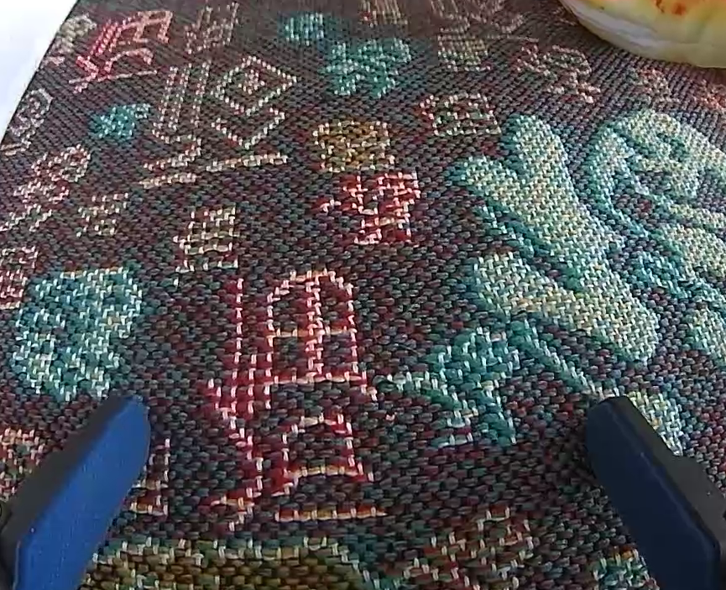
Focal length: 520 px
depth check: pixel (x=38, y=363) vs pixel (x=17, y=50), which is farther Pixel (x=17, y=50)
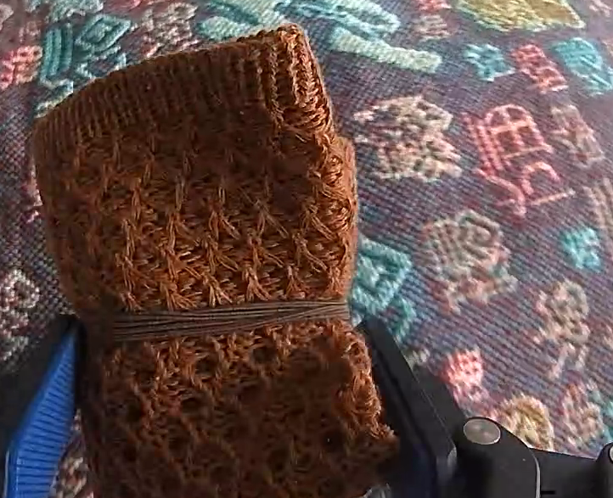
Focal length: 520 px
depth check: pixel (x=574, y=367) vs pixel (x=155, y=120), which is farther Pixel (x=574, y=367)
